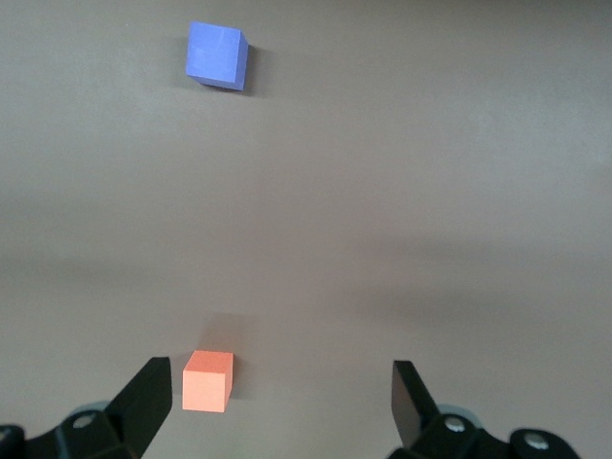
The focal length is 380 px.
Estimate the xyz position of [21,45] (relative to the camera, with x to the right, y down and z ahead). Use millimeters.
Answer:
(-373, -243, 496)

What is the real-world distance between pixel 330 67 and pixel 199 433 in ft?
1.989

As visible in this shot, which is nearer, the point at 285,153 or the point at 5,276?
the point at 285,153

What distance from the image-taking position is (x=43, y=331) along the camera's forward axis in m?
0.581

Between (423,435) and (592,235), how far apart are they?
0.605m

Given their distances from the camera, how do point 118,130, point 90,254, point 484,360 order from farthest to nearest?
point 484,360 → point 90,254 → point 118,130

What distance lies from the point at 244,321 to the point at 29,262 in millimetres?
330

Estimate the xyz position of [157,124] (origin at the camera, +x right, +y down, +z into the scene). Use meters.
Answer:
(-0.205, -0.144, 0.518)

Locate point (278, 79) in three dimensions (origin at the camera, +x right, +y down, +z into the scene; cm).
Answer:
(-3.7, -20.3, 50.7)

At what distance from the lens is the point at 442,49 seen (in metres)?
0.500

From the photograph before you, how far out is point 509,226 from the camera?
552 millimetres

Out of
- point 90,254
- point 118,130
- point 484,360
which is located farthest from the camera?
point 484,360

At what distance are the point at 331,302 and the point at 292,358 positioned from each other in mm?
111

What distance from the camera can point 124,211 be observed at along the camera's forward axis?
21.38 inches

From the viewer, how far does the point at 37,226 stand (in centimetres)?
54.6

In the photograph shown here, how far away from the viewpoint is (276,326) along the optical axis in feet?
1.912

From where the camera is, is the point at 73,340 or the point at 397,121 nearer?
the point at 397,121

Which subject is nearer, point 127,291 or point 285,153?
point 285,153

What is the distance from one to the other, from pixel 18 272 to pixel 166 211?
0.247 meters

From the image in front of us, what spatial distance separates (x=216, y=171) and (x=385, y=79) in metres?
0.265

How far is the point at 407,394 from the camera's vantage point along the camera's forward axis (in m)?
0.124

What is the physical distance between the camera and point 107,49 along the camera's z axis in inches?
19.58

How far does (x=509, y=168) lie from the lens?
21.02 inches
